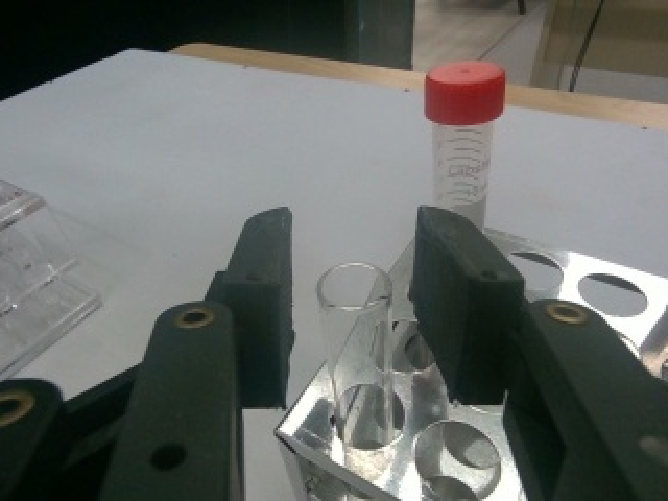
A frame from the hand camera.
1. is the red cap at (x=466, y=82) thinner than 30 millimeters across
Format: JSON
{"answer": true}
